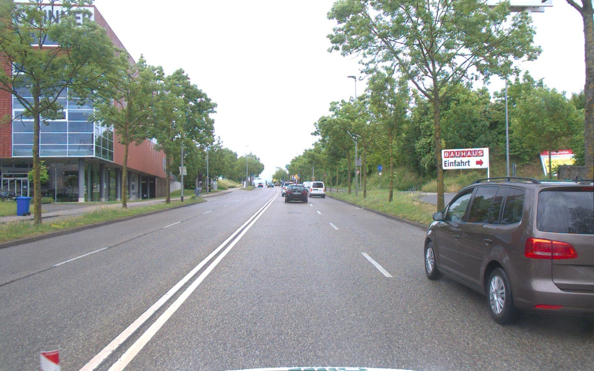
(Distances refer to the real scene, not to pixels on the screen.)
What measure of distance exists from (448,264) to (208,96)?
1312 inches

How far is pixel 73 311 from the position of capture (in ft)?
20.3

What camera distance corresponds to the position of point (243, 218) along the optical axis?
2306 centimetres

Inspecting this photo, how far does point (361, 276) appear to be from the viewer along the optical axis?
8559 mm

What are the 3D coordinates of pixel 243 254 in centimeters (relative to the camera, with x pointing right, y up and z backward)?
(-128, -149, -1085)

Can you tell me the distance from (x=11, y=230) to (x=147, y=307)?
12685mm

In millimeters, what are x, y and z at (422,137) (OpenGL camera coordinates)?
(13630, 4850, -56571)

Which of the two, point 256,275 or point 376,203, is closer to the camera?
point 256,275

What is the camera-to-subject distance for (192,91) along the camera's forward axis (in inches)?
1455

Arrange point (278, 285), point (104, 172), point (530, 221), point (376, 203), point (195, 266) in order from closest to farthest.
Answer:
point (530, 221), point (278, 285), point (195, 266), point (376, 203), point (104, 172)

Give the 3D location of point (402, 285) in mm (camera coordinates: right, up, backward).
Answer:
(1545, -1505, -7681)

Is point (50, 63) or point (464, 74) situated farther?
point (464, 74)

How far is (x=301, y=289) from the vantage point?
737 cm

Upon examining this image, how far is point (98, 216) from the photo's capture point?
23708mm

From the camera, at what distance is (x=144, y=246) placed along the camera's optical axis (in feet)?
43.1

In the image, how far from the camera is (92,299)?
22.7 feet

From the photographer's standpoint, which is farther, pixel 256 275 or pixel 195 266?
pixel 195 266

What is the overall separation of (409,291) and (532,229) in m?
2.47

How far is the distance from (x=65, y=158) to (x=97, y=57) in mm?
31323

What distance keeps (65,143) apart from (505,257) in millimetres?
49350

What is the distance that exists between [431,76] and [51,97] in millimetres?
14875

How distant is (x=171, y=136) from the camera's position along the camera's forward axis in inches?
1434

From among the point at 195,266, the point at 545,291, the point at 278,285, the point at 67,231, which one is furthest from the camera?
the point at 67,231
